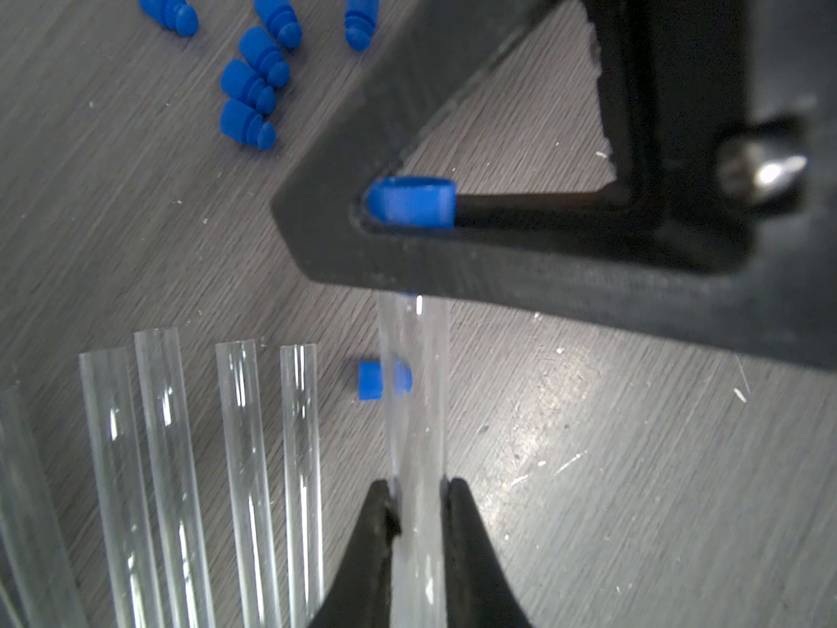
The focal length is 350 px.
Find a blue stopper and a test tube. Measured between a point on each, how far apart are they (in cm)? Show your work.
Blue stopper: pixel (261, 53), depth: about 15.8 cm
Test tube: pixel (156, 343), depth: about 15.7 cm
Offset across the image: about 13.1 cm
Depth offset = 15.8 - 15.7 = 0.1 cm
Distance = sqrt(offset across the image^2 + depth offset^2) = sqrt(13.1^2 + 0.1^2) = 13.1 cm
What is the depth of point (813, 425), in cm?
18.8
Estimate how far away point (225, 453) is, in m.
0.158
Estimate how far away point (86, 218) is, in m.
0.157
